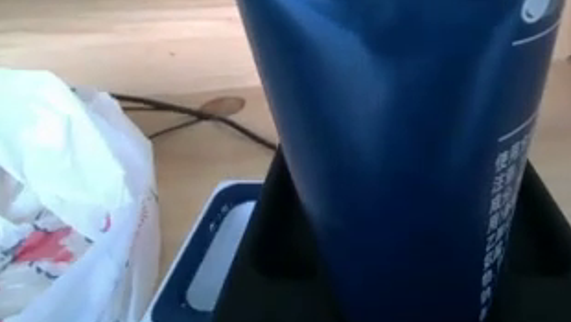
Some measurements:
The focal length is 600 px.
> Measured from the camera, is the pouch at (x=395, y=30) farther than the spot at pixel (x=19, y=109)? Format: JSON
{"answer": false}
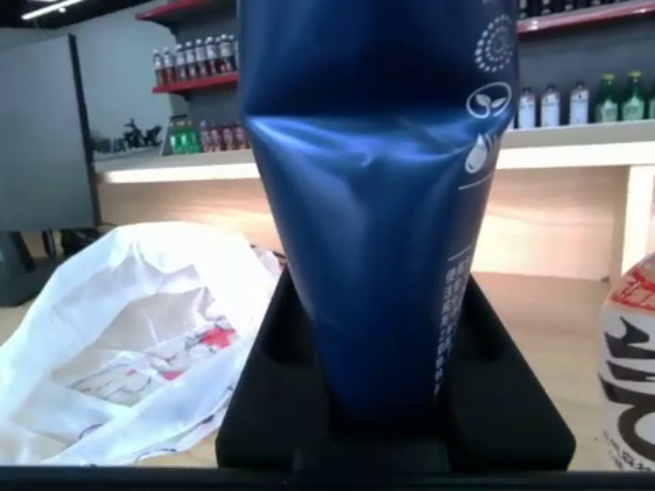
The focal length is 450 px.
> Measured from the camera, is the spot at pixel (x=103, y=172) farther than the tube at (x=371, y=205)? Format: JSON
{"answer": true}
